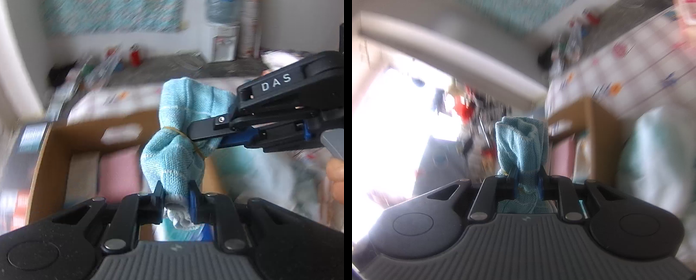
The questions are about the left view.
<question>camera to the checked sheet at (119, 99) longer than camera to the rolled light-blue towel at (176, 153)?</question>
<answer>yes</answer>
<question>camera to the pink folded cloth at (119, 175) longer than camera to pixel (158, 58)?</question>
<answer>no</answer>
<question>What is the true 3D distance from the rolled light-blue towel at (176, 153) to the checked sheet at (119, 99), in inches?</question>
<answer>18.6 inches</answer>
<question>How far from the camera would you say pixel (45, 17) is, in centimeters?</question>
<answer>134.1 centimeters</answer>
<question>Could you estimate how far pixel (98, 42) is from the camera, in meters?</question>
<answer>1.641 meters</answer>
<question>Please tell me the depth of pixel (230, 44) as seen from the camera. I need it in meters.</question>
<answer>1.626 meters</answer>
